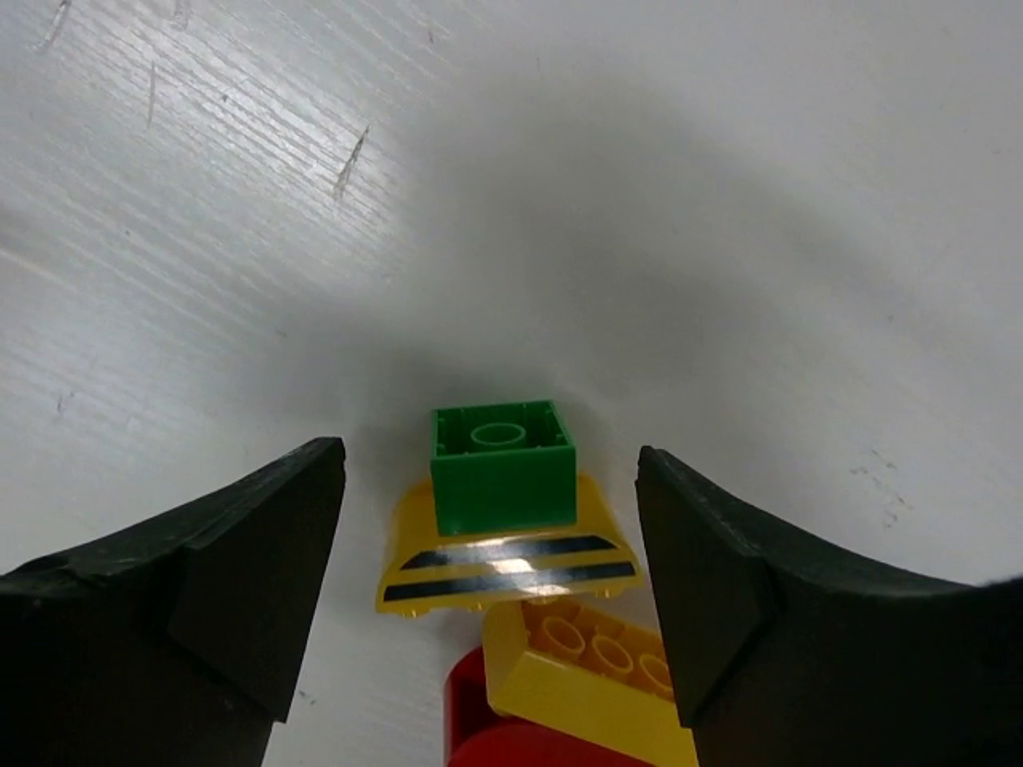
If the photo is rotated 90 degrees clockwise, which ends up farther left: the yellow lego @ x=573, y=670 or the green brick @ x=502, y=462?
The yellow lego.

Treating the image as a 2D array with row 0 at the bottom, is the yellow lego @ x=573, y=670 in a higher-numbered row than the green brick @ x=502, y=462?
No.

